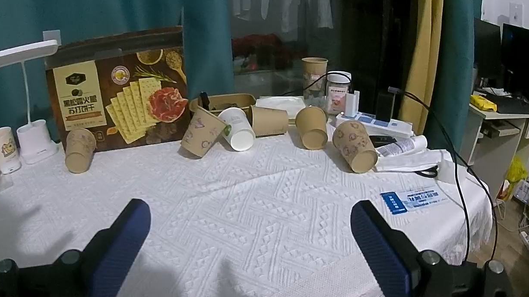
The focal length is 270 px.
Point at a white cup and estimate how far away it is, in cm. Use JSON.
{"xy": [241, 135], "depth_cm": 54.1}
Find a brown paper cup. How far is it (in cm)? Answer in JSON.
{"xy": [351, 140], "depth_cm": 45.3}
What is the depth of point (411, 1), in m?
0.836
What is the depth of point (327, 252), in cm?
30.0
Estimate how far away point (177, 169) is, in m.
0.499
